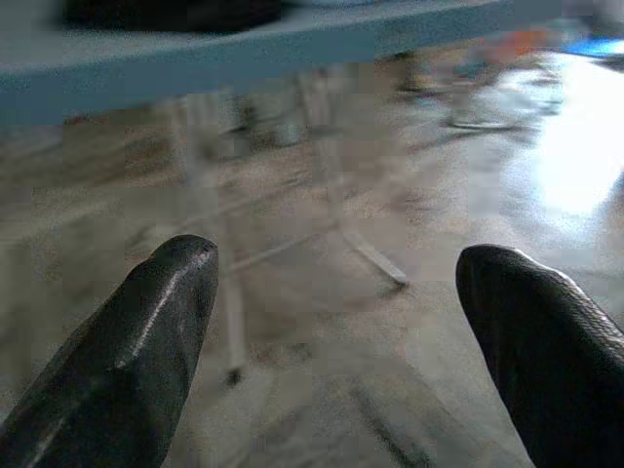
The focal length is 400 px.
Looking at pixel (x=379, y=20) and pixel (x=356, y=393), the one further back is pixel (x=356, y=393).
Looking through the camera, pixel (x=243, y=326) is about 96 cm away.
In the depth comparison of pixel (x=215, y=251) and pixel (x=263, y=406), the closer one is pixel (x=215, y=251).
